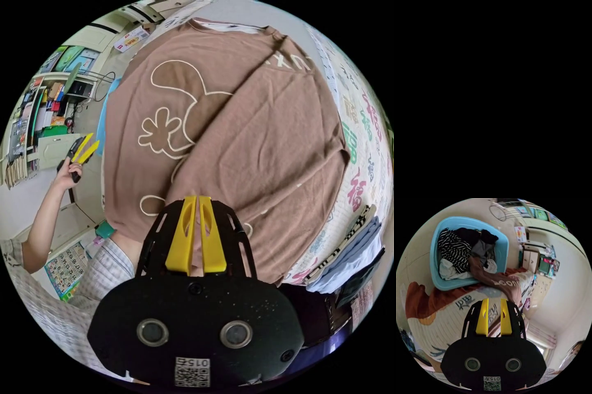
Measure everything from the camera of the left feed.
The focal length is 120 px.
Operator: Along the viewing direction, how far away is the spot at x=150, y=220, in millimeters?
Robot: It's roughly 261 mm from the lens.
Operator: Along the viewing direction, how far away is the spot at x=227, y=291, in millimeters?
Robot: It's roughly 43 mm from the lens.
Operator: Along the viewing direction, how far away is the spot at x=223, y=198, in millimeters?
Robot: It's roughly 203 mm from the lens.
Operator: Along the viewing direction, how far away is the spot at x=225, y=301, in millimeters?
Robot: It's roughly 39 mm from the lens.
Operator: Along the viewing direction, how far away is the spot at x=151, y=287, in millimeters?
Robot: It's roughly 44 mm from the lens.
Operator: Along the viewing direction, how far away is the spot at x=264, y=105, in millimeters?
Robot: It's roughly 130 mm from the lens.
